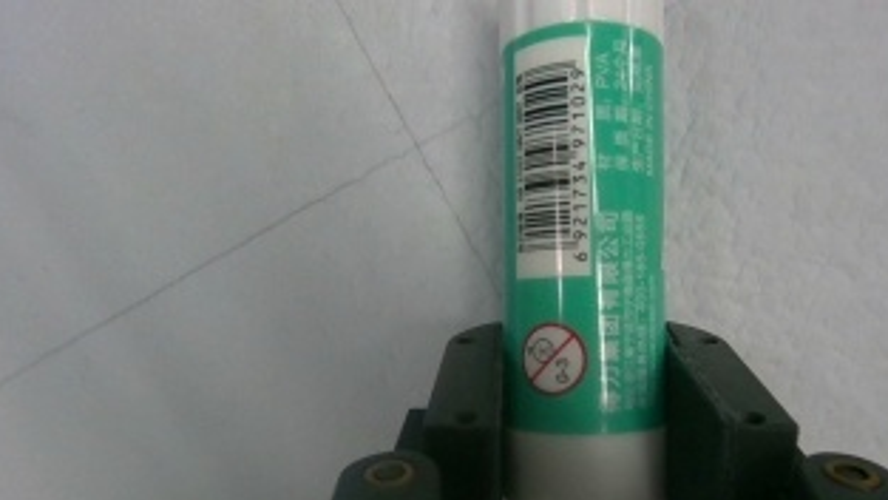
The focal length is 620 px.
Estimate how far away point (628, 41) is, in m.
0.08
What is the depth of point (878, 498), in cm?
6.3
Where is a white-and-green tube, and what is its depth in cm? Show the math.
Location: (580, 44)
Endpoints: (510, 304), (663, 303)
Apparent size = sqrt((663 - 510)**2 + (304 - 303)**2) = 153 px
True size ~ 2.0 cm
Depth = focal length * true size / apparent size = 620 * 2.0 / 153 = 8.1 cm
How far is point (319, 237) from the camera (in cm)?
11.1
